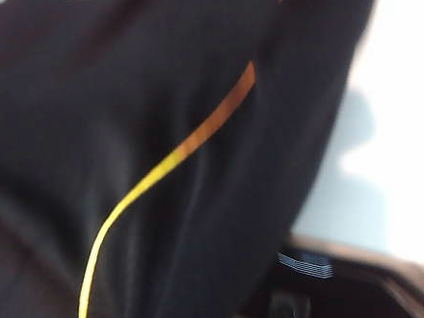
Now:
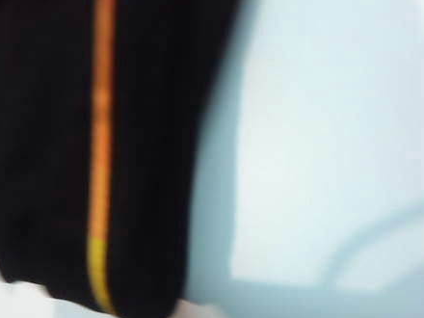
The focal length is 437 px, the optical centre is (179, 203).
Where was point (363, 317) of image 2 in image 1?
out of view
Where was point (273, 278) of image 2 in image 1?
out of view
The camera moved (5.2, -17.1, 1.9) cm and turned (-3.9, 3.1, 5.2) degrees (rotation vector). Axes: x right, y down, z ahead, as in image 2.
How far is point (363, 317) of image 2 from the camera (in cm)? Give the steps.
Match in image 1: out of view, so can't triangulate
Depth ≈ 12.1 cm
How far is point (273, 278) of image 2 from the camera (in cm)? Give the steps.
Match in image 1: out of view, so can't triangulate
Depth ≈ 13.2 cm
